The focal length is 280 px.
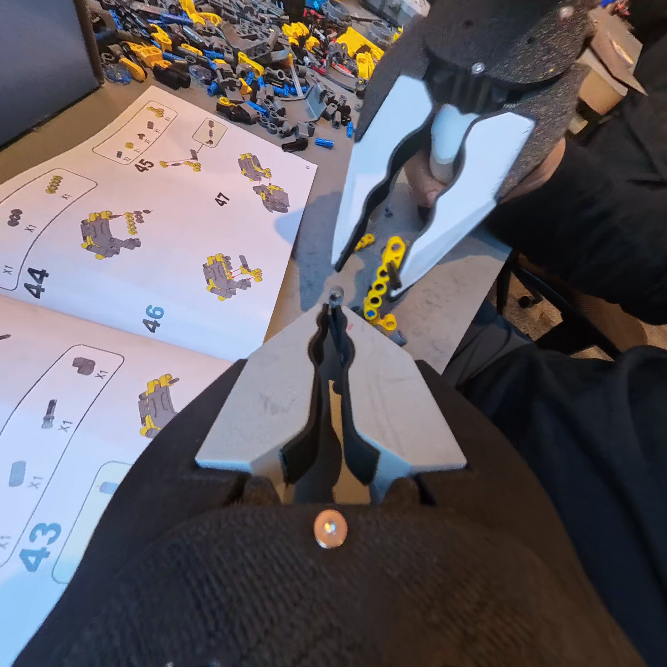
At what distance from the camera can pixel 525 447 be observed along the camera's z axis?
212 mm

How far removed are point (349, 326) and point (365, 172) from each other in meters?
0.086

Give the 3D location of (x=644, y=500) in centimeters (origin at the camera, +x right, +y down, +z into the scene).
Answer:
(17.6, 9.4, 15.8)

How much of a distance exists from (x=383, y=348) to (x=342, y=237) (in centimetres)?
7.2

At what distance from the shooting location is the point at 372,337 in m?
0.106

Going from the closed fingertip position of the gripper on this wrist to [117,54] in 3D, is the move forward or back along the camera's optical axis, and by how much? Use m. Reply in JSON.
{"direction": "forward", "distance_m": 0.041}

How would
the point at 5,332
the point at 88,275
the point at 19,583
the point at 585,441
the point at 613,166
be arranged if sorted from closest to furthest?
the point at 19,583 → the point at 5,332 → the point at 88,275 → the point at 585,441 → the point at 613,166

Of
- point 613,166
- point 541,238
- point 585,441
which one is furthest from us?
point 613,166

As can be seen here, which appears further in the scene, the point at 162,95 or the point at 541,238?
the point at 541,238

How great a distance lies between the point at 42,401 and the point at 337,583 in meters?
0.114

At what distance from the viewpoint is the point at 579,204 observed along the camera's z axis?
22.4 centimetres

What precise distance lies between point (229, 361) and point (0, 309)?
0.282 feet

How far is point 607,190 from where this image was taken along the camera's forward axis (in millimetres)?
221

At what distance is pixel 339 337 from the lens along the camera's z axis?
0.134m

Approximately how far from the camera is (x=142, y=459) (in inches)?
2.55

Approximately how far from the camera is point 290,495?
0.131m

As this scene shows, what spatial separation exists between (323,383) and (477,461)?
102 mm

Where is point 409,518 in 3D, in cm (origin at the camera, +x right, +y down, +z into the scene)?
(1.4, 3.4, 5.1)

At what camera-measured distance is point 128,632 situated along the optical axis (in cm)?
3.9

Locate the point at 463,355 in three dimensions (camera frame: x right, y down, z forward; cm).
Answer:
(15.4, 2.7, 33.1)

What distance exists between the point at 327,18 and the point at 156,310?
431mm

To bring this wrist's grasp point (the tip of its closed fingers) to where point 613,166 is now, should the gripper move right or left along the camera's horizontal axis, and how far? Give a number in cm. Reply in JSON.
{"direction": "right", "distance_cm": 76.9}

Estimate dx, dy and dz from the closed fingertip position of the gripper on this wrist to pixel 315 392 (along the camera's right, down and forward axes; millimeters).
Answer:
(-5, 33, -68)

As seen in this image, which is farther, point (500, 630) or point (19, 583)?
point (19, 583)

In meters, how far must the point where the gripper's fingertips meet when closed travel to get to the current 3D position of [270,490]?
0.106

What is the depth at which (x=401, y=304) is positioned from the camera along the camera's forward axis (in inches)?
8.11

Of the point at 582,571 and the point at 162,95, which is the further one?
the point at 162,95
